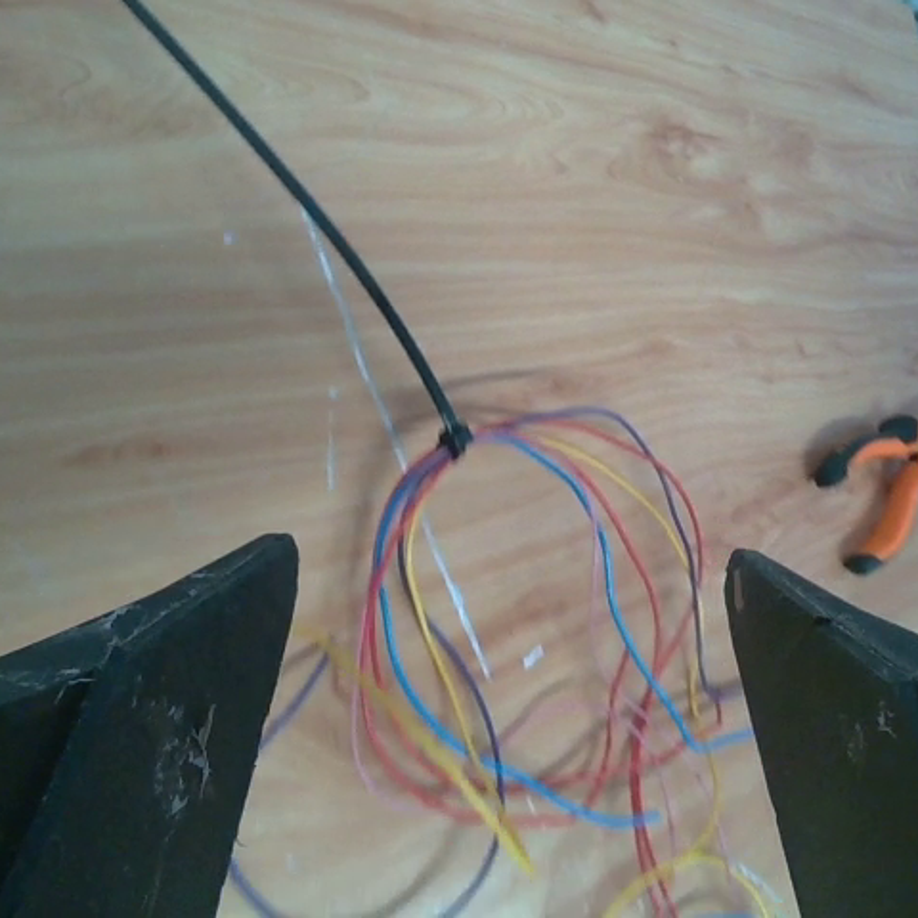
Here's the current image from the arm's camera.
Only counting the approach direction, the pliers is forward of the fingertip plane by 19.2 centimetres.
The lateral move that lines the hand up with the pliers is 21.5 centimetres right.
